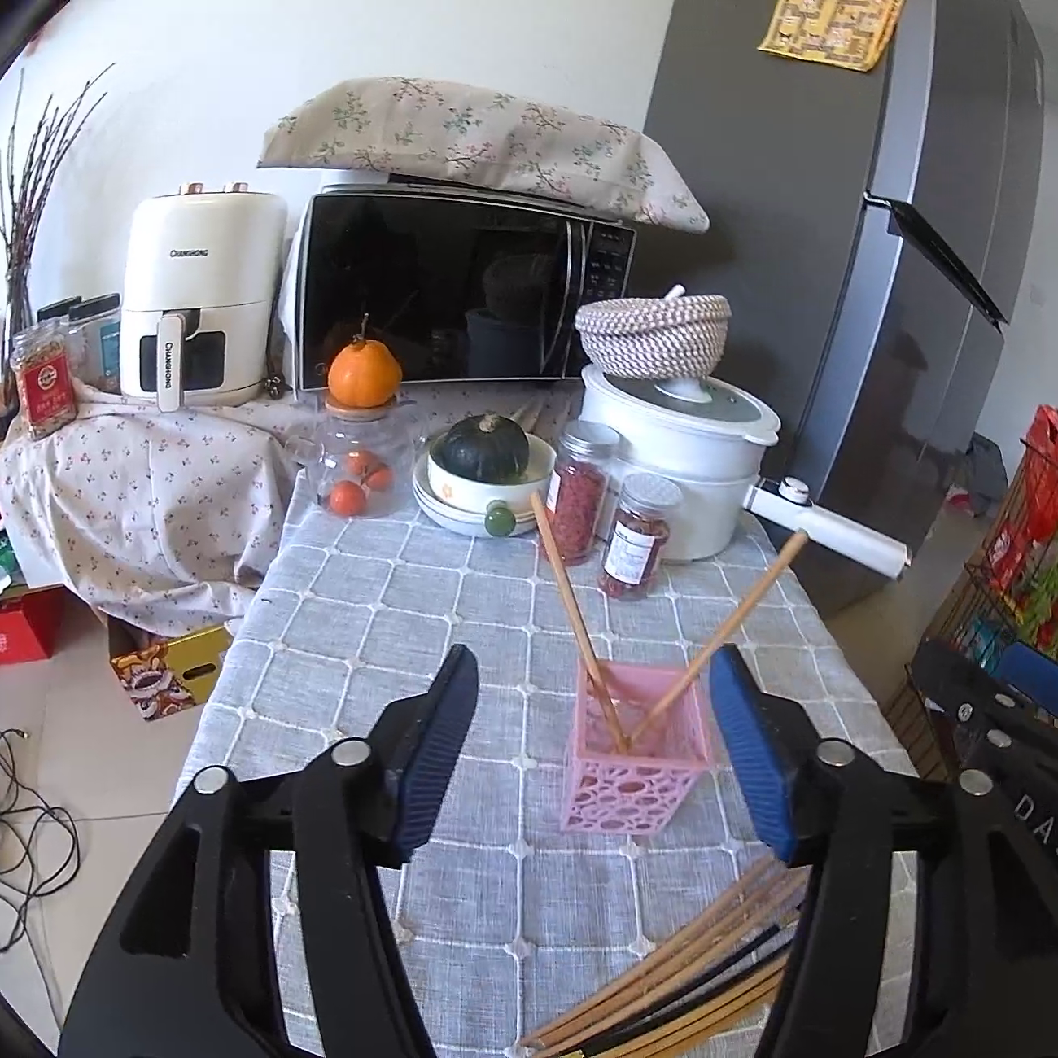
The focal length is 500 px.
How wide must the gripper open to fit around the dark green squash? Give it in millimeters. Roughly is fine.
102 millimeters

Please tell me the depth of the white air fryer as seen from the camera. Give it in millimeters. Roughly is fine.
425 millimeters

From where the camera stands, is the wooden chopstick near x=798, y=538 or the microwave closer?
the wooden chopstick

